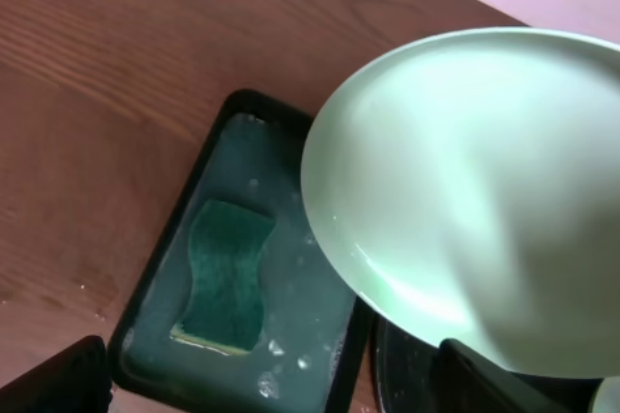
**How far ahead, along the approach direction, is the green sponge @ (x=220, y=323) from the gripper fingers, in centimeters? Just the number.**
19.7

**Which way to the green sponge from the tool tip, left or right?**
left

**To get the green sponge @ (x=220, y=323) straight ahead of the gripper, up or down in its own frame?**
down

